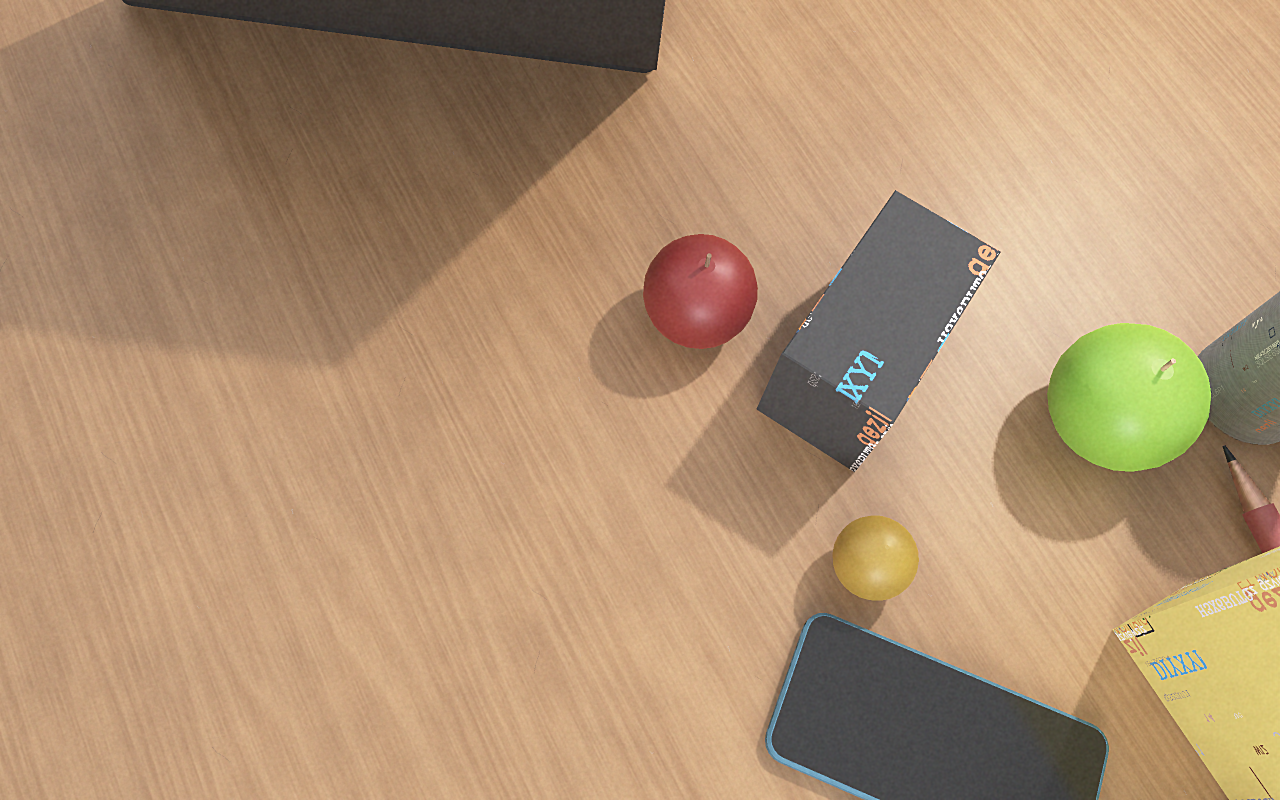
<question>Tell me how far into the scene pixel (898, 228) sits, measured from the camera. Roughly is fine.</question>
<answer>approximately 55 cm</answer>
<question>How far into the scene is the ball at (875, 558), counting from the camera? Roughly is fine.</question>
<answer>approximately 52 cm</answer>
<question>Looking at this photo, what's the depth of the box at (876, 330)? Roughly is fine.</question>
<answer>approximately 53 cm</answer>
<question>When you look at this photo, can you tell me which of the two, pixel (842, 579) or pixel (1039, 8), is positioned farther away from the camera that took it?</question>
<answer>pixel (1039, 8)</answer>
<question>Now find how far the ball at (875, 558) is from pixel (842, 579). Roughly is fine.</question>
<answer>approximately 2 cm</answer>
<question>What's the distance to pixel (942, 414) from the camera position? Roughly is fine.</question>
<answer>approximately 59 cm</answer>
